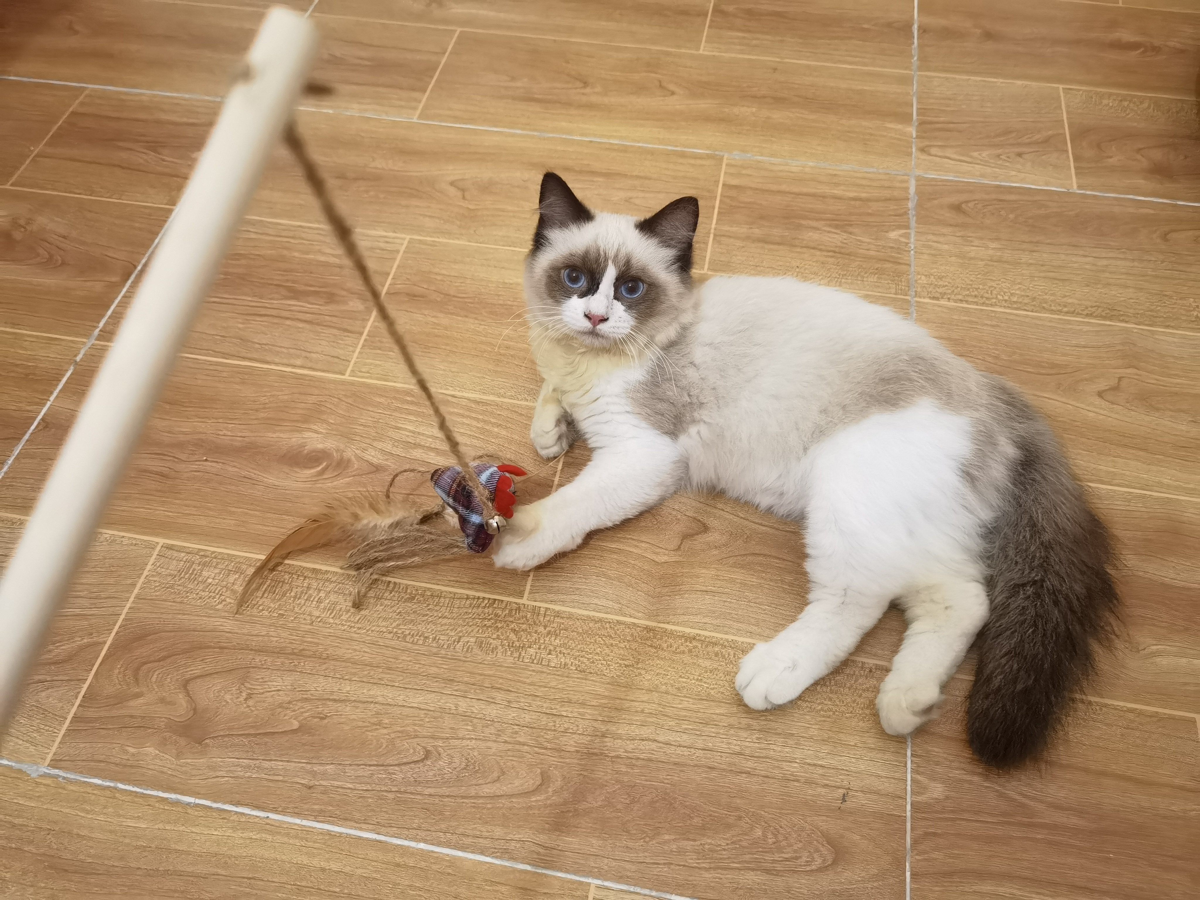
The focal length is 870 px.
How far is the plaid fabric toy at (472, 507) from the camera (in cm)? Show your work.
Endpoints: (431, 474), (526, 474)
Physical span ≈ 5.6 cm
Apparent span = 526 - 431 = 95 px
Depth = focal length × physical span / apparent span = 870 × 5.6 / 95 = 51.3 cm
